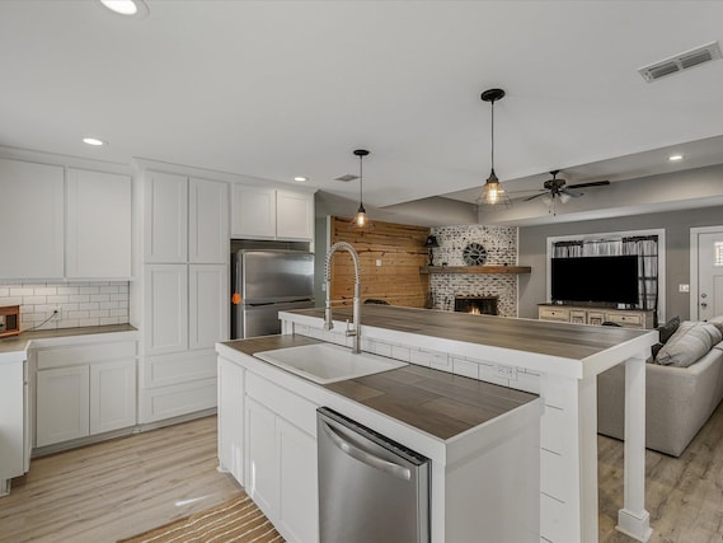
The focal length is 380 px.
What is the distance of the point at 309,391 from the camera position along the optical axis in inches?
68.8

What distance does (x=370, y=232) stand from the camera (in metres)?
6.89

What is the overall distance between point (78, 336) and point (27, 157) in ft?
4.98

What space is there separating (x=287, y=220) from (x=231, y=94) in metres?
2.22

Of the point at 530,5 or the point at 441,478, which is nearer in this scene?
the point at 441,478

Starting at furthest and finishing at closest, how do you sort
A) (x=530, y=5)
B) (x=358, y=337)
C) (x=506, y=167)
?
(x=506, y=167), (x=358, y=337), (x=530, y=5)

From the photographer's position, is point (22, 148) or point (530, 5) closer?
point (530, 5)

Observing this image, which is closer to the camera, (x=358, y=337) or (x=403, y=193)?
(x=358, y=337)

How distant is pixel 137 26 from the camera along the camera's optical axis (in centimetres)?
162

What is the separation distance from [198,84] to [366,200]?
338 centimetres

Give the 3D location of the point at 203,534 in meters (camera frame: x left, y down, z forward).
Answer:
(0.86, 1.44, 2.14)

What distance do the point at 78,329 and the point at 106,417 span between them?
84 cm

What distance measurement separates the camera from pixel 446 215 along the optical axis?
22.2 ft

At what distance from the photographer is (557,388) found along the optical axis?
4.76 feet

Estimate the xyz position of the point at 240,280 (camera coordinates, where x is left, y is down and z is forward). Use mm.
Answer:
(1209, 89, 3919)

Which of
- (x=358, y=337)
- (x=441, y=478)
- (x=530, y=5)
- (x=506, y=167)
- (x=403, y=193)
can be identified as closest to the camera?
(x=441, y=478)

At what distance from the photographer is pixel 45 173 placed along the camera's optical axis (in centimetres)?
331

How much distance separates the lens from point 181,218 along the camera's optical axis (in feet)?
12.2

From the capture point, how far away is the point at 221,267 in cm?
396

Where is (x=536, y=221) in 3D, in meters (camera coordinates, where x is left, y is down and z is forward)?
(-3.19, -0.90, 6.83)

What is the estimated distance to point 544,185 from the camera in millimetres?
5011

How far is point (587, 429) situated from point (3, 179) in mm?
4292

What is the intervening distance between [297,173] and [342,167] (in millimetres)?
517
